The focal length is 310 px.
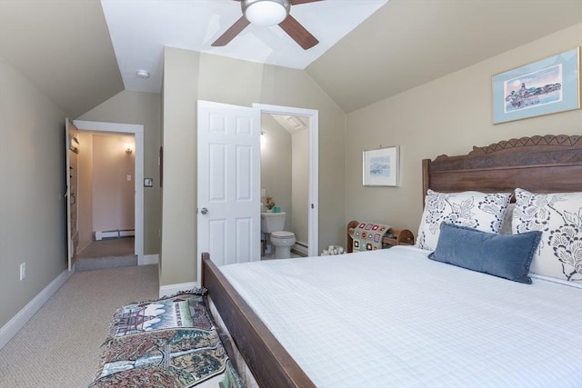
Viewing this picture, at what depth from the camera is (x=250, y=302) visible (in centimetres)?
135

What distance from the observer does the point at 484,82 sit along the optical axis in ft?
8.35

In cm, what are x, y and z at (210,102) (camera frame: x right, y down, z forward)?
(-87, -99, 337)

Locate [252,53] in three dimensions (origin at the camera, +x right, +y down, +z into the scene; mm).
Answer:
(-427, -1558, 3453)

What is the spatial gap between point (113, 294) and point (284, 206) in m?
2.97

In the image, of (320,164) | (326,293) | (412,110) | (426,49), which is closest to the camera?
(326,293)

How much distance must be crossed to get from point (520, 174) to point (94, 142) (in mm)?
7069

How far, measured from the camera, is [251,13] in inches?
78.0

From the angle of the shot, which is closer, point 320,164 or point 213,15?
point 213,15

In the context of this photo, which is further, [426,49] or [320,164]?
[320,164]

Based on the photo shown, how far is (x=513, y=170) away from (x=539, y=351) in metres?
1.63

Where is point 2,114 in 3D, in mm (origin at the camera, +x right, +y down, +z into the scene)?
(-2173, -602, 2352)

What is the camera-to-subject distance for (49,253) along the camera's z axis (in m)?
3.39

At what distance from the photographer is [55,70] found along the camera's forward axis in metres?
2.95

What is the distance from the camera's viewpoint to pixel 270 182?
5.50 metres

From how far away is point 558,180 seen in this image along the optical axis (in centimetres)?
196

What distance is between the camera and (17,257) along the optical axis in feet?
8.57

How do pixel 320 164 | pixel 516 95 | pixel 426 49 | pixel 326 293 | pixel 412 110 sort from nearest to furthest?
pixel 326 293 < pixel 516 95 < pixel 426 49 < pixel 412 110 < pixel 320 164

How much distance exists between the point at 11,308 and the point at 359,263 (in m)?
2.75

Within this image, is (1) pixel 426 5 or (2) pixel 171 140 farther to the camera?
(2) pixel 171 140

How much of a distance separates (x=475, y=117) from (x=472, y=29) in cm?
67

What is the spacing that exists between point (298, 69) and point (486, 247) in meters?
3.03

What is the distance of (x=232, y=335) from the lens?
1.35 metres
